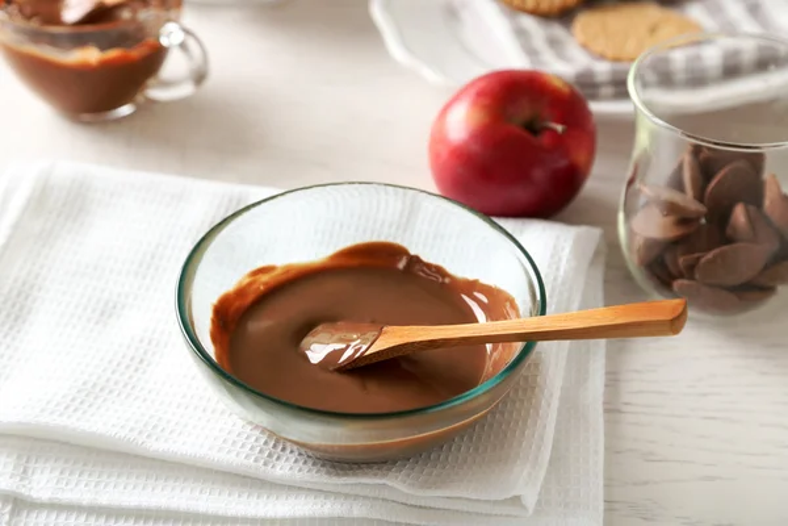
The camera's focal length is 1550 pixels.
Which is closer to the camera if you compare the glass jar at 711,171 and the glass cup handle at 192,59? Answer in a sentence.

The glass jar is the nearer one.

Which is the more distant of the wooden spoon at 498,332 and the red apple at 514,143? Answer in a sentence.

The red apple, it's more distant.

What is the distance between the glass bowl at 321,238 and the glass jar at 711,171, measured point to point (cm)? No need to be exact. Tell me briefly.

approx 17 cm

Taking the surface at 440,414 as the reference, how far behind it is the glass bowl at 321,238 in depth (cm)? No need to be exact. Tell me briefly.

Around 11 cm, I think.

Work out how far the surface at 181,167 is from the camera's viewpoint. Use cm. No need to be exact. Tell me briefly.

Roughly 78 cm from the viewpoint.

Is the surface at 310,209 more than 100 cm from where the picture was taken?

No.

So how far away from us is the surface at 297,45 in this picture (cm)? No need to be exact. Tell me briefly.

Roughly 89 cm.

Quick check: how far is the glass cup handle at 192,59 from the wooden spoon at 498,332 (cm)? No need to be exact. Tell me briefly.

Just about 30 cm.

